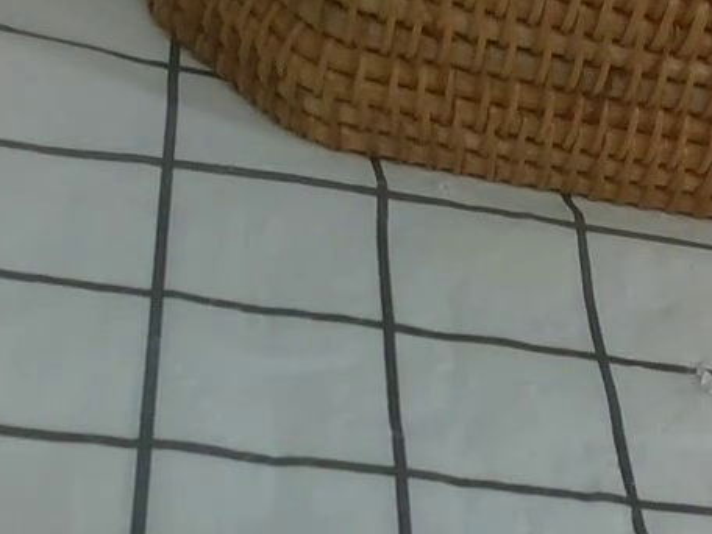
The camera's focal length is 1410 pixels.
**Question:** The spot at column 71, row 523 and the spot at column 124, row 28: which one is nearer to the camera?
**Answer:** The spot at column 71, row 523

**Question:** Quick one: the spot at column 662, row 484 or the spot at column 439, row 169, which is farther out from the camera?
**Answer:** The spot at column 439, row 169

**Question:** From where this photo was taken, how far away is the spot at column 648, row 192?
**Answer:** 33 centimeters

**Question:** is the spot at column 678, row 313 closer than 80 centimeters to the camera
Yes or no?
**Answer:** Yes

